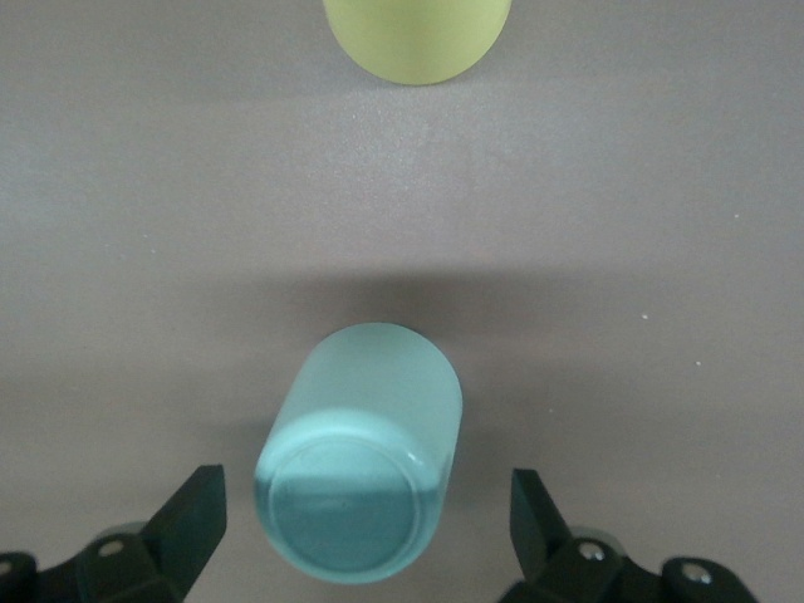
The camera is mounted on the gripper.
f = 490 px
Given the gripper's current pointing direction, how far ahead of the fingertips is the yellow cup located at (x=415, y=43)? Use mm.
18 mm

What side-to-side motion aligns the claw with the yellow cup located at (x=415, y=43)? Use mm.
14 mm to the right

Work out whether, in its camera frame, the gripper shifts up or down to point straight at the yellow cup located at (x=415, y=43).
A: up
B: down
A

